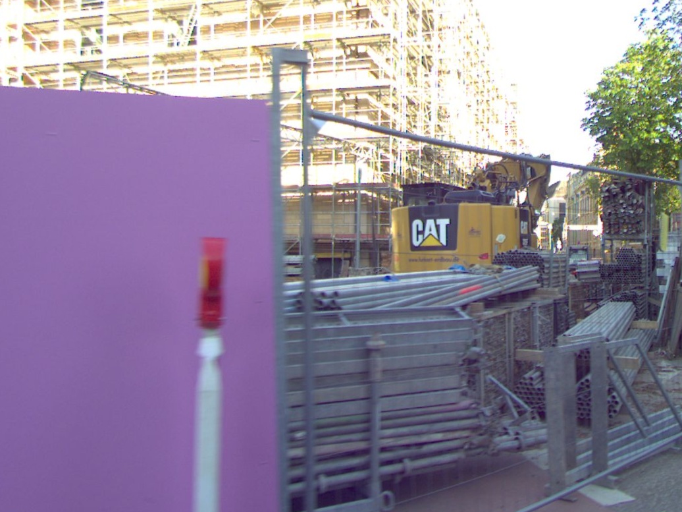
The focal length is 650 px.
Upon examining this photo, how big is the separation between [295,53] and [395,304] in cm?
229

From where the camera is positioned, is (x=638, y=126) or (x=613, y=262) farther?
(x=638, y=126)

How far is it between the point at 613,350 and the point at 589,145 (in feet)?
109

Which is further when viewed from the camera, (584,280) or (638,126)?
(638,126)

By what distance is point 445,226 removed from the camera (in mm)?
12910

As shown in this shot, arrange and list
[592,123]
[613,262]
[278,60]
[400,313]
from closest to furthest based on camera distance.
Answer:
[278,60], [400,313], [613,262], [592,123]

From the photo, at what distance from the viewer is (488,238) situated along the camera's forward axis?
12.7m

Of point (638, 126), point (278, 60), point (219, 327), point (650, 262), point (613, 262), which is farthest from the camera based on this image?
point (638, 126)

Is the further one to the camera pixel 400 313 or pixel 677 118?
pixel 677 118

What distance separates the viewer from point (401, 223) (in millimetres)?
13708

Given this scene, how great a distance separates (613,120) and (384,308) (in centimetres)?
2866

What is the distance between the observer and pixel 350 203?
28.8m

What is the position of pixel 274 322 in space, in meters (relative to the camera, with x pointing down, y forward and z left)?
(0.35, 3.70, 0.35)

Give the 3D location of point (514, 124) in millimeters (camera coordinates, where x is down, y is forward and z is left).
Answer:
(-15100, 75907, -20717)

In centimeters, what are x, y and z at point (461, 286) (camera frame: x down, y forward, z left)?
(26, 570, -107)

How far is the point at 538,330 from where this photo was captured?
7.03 meters

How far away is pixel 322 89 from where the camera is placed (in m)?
2.61

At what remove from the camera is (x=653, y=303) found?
13.6m

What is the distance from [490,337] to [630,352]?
2064mm

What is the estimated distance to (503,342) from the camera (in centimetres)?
613

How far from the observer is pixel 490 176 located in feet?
49.5

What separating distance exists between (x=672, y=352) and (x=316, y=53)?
27.2ft

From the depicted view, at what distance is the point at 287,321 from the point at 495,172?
43.5 feet
